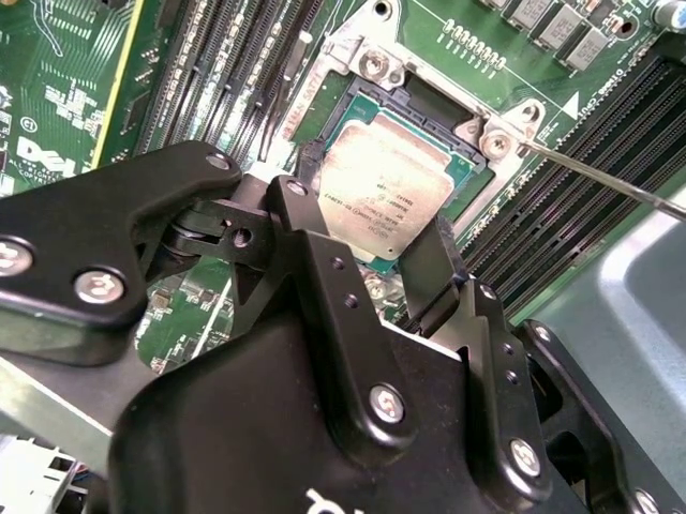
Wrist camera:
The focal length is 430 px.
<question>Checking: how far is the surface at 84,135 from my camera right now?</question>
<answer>The camera is 14.2 centimeters from the surface at 84,135.</answer>
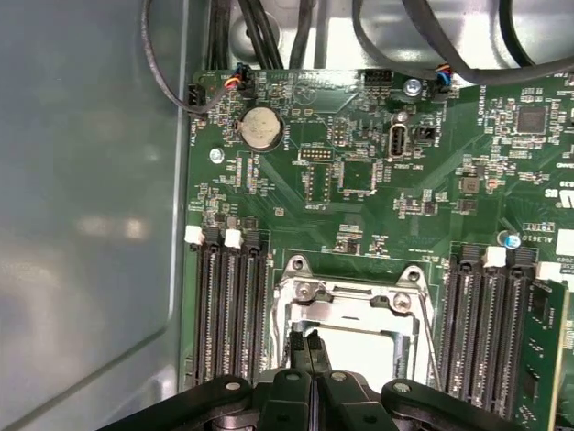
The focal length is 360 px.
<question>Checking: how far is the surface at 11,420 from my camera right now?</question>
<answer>The camera is 10.3 centimeters from the surface at 11,420.</answer>
